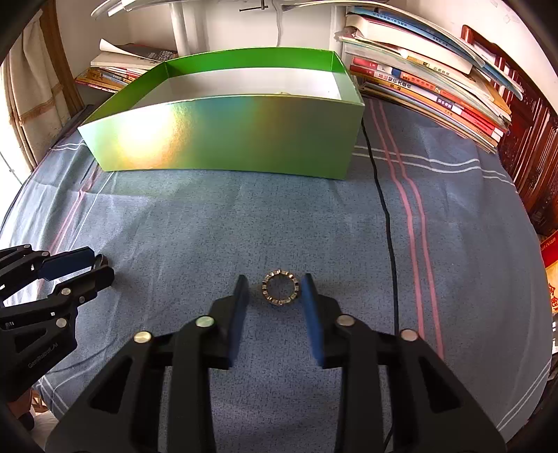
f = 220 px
The spot at pixel (128, 139) is at a depth of 15.4 cm.
Of the spot at pixel (415, 103) and the spot at pixel (319, 149), the one farther from the camera is the spot at pixel (415, 103).
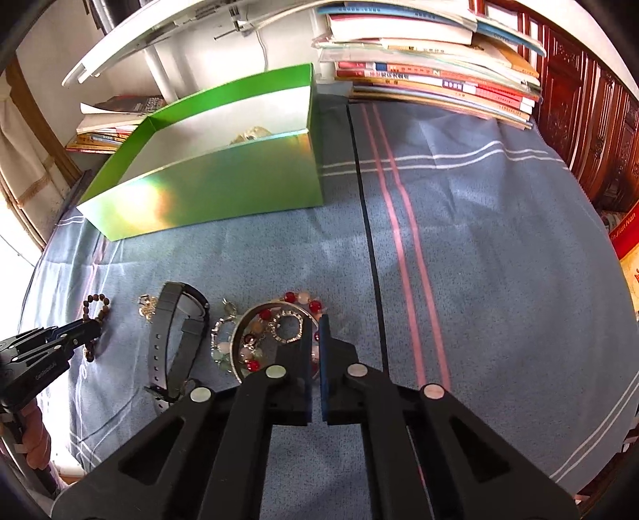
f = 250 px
The spot at pixel (244, 207) is at a depth of 20.1 cm.
Of the spot at pixel (307, 419) and the spot at pixel (439, 333), the one farther from the camera is the spot at pixel (439, 333).
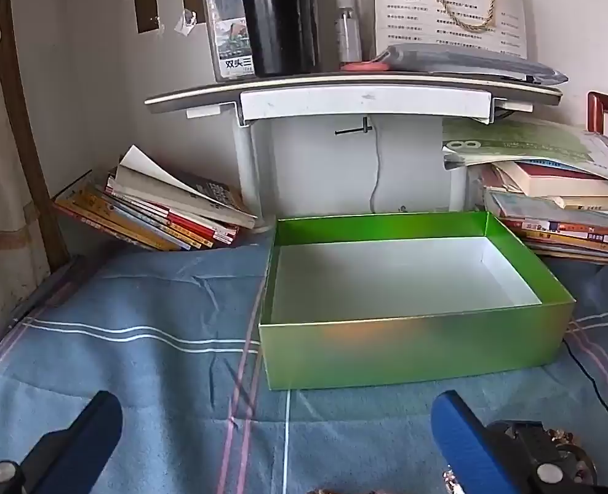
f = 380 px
The spot at pixel (512, 96) is at a depth of 33.4 cm.
Of the spot at pixel (118, 485) and the spot at pixel (475, 383), the one farther from the camera is the spot at pixel (475, 383).
